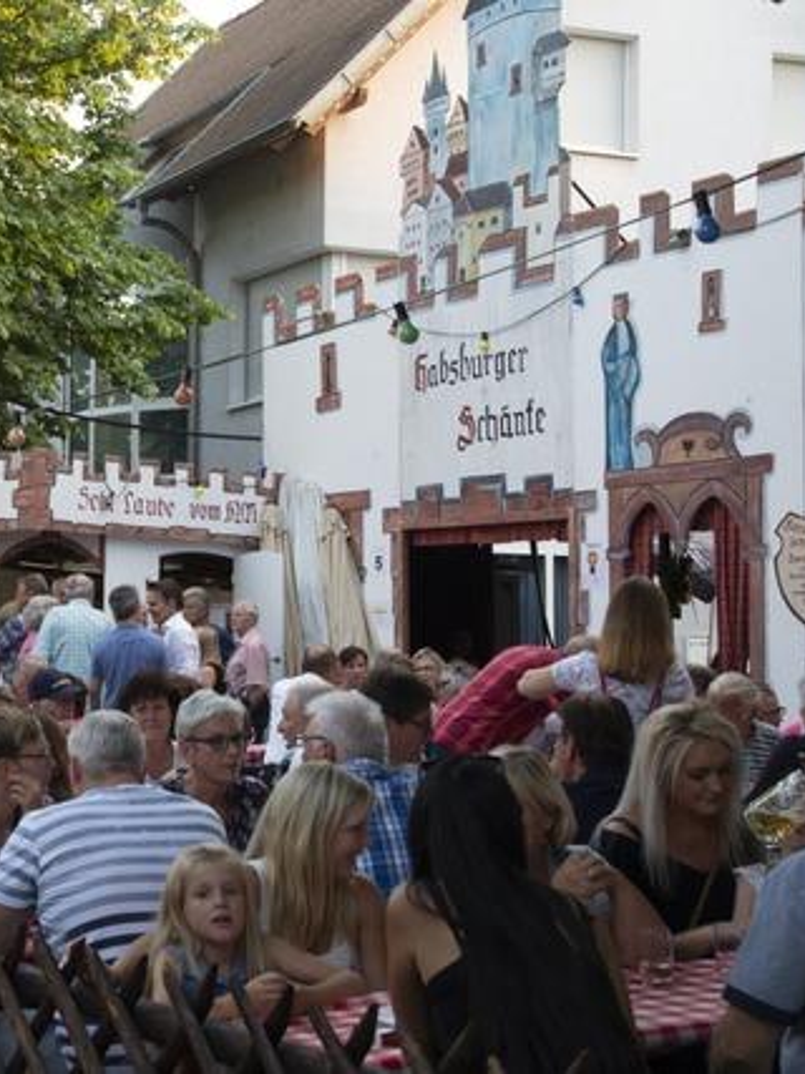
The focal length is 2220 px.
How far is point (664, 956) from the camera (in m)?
5.516
